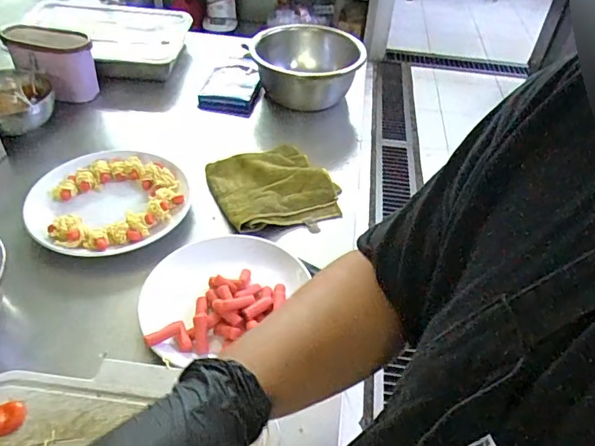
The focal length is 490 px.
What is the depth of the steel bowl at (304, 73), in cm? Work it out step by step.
Endpoints: (243, 46), (365, 46)
Actual size ≈ 28.5 cm
Apparent size = 365 - 243 = 122 px
Distance = focal length * actual size / apparent size = 490 * 28.5 / 122 = 114.5 cm
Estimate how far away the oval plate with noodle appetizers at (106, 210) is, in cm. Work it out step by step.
Endpoints: (24, 224), (188, 183)
Actual size ≈ 28.5 cm
Apparent size = sqrt((188 - 24)^2 + (224 - 183)^2) = 169 px
Distance = focal length * actual size / apparent size = 490 * 28.5 / 169 = 82.6 cm
